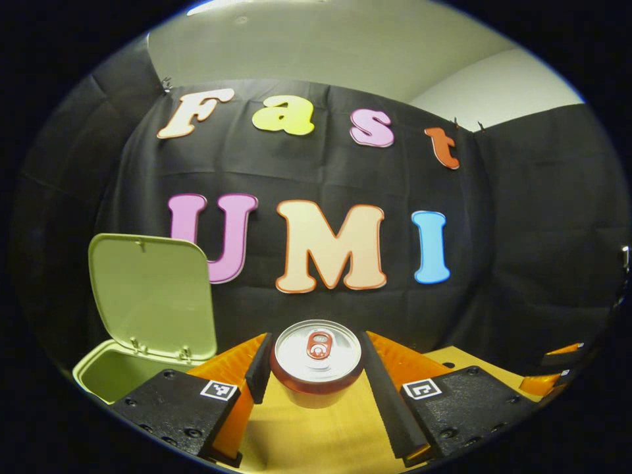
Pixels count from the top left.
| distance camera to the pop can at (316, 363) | 10 centimeters. |
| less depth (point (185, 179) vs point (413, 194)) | Point (185, 179). |
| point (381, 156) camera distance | 69 centimeters. |
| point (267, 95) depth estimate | 65 centimeters. |
